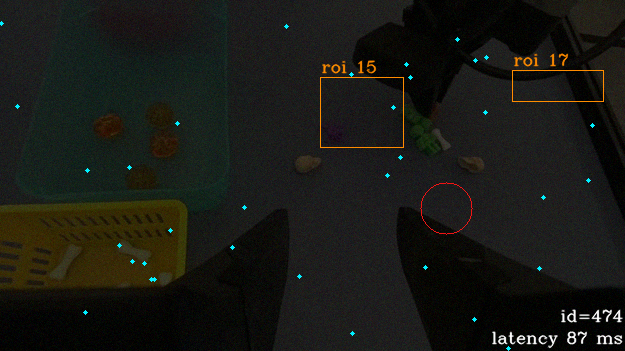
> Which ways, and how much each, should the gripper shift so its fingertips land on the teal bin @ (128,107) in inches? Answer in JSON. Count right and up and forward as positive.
{"right_in": -7.1, "up_in": 0.5, "forward_in": 7.9}
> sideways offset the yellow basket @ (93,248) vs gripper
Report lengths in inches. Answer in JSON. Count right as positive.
{"right_in": -6.9}
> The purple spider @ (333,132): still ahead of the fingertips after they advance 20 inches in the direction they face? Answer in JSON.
{"value": false}
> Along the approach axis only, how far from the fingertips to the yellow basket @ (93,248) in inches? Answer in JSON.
{"value_in": 4.2}
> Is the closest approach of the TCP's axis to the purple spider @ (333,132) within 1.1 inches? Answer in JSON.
{"value": true}
